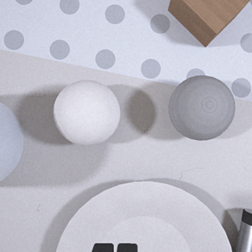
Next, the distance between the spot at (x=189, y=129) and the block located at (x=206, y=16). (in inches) 3.9 in
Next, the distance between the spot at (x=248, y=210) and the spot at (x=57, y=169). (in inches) 7.3 in
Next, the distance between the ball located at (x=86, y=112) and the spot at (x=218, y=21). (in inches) 5.4 in
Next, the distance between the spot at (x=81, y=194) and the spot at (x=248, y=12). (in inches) 9.6 in
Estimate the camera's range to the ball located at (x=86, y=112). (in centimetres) 21.3 cm
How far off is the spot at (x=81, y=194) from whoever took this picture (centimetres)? 26.8 cm
